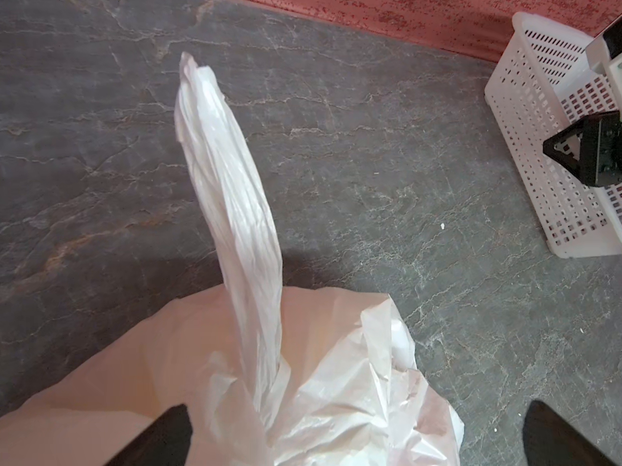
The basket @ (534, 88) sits 0.404 meters from the camera.
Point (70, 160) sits 0.280 meters from the camera.
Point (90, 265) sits 0.257 meters from the camera.
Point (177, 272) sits 0.273 meters from the camera.
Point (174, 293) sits 0.267 meters from the camera.
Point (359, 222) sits 0.344 meters from the camera.
